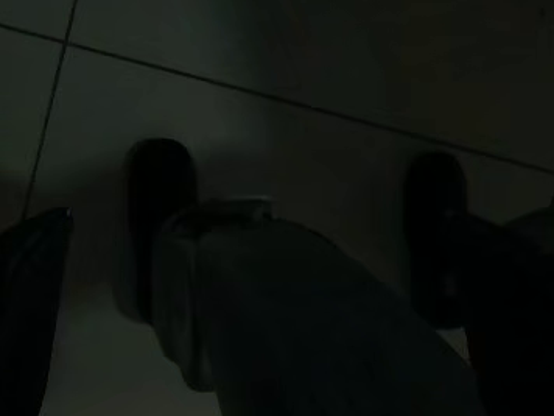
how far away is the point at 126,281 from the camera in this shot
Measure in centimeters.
~59.1 centimeters
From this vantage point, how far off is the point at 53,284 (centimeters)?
~9.5 centimeters
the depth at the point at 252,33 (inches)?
~23.1 inches
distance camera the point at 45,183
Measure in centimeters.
~56.2 centimeters
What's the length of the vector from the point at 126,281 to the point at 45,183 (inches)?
~4.7 inches
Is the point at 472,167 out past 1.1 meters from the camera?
no
